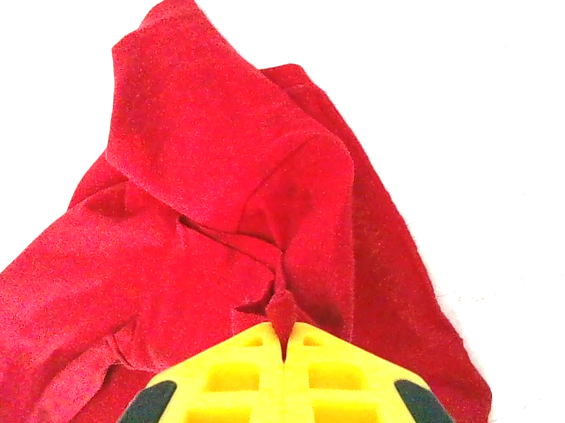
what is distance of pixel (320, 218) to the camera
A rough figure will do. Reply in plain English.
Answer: Looks like 192 mm.
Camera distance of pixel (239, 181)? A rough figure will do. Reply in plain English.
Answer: Close to 204 mm.
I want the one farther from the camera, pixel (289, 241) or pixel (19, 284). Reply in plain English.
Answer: It would be pixel (19, 284).
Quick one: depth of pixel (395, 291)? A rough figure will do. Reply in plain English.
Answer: I'd say 192 mm.
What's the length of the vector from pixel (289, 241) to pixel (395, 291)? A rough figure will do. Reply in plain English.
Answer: I'd say 66 mm.
